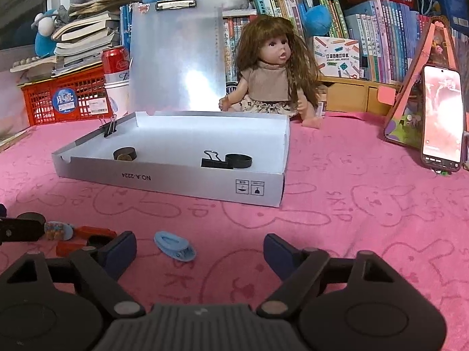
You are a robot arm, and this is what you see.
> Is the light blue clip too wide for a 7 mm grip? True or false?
true
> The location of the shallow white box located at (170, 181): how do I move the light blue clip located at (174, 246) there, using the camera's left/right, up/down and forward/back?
12 mm to the left, then 47 mm up, then 73 mm forward
